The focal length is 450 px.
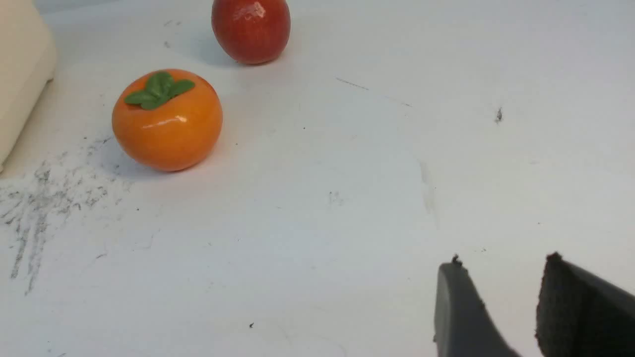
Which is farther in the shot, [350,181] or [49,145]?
[49,145]

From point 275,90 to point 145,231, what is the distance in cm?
18.7

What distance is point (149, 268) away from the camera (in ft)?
0.96

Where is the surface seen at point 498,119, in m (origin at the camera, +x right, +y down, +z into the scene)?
(0.135, -0.053, 0.356)

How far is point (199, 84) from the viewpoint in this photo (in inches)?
13.63

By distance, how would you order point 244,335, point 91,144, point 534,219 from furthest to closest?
point 91,144 → point 534,219 → point 244,335

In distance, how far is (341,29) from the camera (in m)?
0.51

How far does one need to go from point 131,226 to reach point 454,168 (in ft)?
0.77

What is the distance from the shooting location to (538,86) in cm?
38.1

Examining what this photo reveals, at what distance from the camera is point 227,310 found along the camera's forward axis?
0.26 m

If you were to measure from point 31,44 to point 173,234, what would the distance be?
28.8 centimetres

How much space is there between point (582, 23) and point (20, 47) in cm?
54.2

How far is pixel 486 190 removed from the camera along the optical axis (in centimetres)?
30.4

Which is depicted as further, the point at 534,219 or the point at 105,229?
the point at 105,229

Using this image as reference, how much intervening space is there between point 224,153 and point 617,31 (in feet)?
1.26

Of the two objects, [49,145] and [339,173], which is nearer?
[339,173]

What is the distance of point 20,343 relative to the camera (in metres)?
0.26

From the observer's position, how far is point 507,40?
1.456 ft

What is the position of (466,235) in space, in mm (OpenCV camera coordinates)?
(86, 30, 278)

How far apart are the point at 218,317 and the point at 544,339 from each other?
19.4 centimetres

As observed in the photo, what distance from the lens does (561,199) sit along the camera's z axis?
0.29m

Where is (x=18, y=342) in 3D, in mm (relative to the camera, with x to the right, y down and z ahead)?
(-181, 92, 264)

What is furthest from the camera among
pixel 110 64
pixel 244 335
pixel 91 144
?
pixel 110 64
